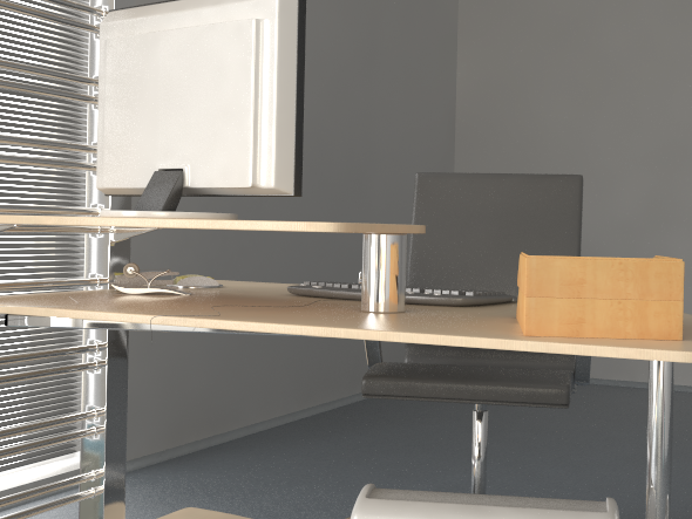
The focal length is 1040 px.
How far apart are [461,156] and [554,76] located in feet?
2.45

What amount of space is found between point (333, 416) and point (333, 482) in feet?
4.06

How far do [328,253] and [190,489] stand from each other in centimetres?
175

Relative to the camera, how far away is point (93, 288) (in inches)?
94.6

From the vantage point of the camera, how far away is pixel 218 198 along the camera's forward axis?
13.8 feet

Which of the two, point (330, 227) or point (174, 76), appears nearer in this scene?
point (330, 227)

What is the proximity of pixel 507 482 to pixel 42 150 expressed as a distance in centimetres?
193

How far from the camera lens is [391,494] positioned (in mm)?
1755

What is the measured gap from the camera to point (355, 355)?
5309 millimetres

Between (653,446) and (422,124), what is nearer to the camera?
(653,446)

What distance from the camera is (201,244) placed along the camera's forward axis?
4121 millimetres

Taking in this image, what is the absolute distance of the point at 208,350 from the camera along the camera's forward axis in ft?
13.8

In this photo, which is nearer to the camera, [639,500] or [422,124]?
[639,500]

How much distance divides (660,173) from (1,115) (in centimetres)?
377

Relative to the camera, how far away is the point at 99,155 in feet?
6.89

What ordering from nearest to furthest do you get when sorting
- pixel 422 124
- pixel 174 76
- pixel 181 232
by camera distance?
pixel 174 76 → pixel 181 232 → pixel 422 124

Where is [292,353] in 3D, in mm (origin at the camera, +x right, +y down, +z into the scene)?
(-238, 425, 4760)

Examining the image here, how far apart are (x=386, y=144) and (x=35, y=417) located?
2.63 meters

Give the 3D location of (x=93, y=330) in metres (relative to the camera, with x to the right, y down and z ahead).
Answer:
(-0.57, 0.16, 2.40)

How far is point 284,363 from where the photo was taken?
4703mm

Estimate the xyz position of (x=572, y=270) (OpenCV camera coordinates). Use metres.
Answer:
(0.32, 0.02, 1.47)

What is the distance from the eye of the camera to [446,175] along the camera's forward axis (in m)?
2.99

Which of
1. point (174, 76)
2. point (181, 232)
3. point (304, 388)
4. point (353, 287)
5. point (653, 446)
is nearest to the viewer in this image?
point (653, 446)
